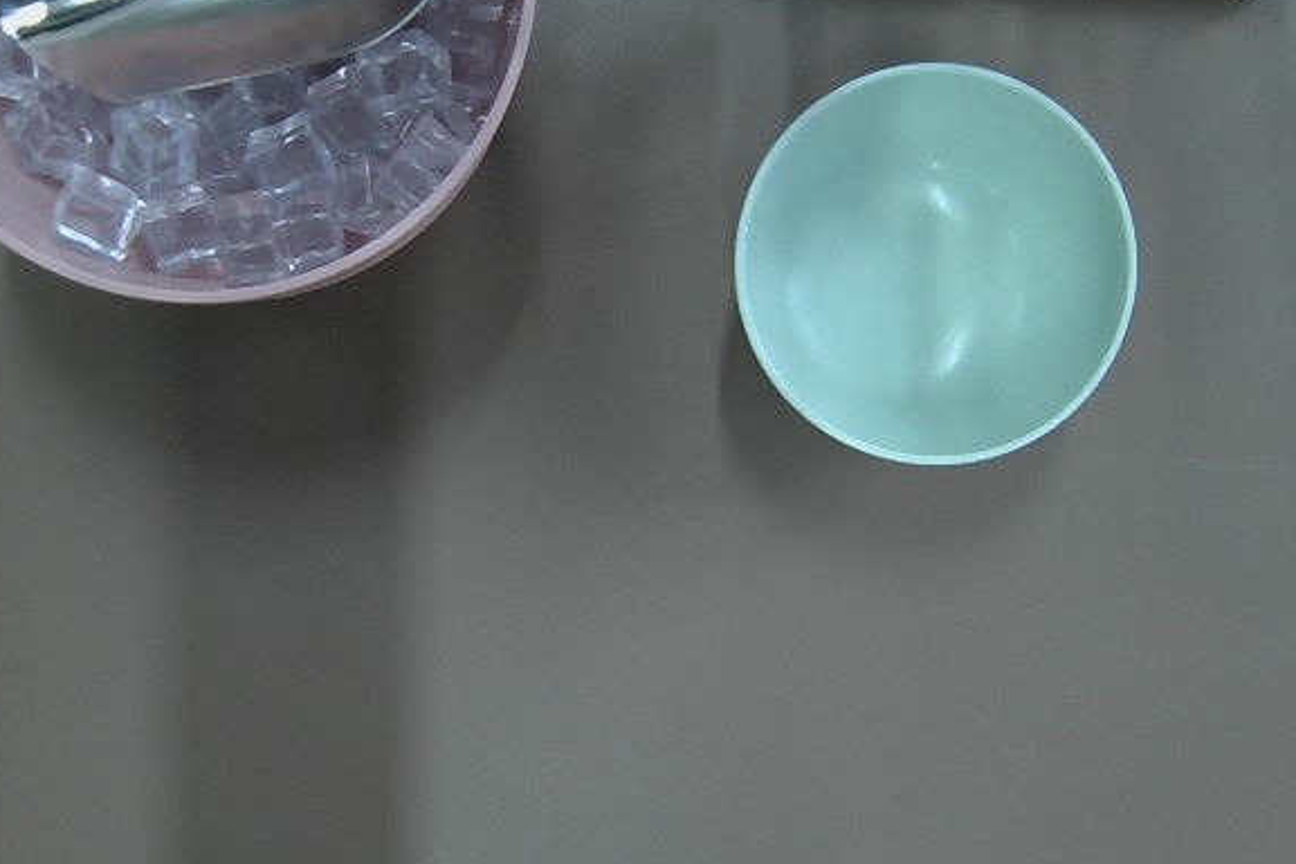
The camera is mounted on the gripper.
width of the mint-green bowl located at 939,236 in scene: 0.135 metres.
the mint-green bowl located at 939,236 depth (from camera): 0.400 metres.
